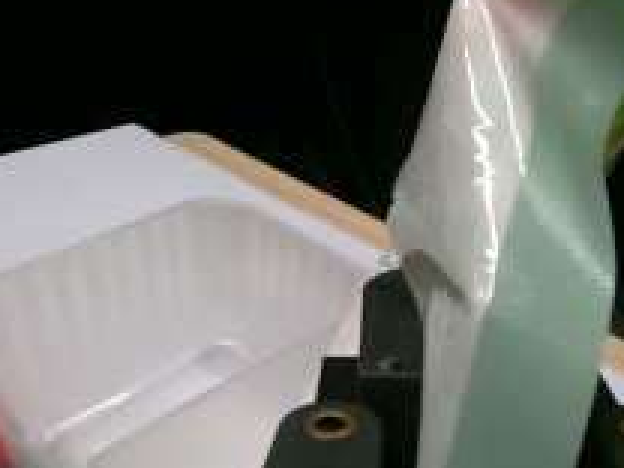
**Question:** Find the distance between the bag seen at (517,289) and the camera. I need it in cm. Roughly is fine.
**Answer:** 6cm, roughly.

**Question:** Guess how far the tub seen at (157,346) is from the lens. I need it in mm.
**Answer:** It's 355mm away.

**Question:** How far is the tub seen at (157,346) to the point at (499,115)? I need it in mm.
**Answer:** Somewhere around 313mm.

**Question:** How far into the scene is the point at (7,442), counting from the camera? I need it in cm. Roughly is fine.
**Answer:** Estimated at 28cm.

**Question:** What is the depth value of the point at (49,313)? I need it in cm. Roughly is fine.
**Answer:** Estimated at 30cm.

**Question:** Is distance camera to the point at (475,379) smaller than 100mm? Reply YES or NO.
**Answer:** YES

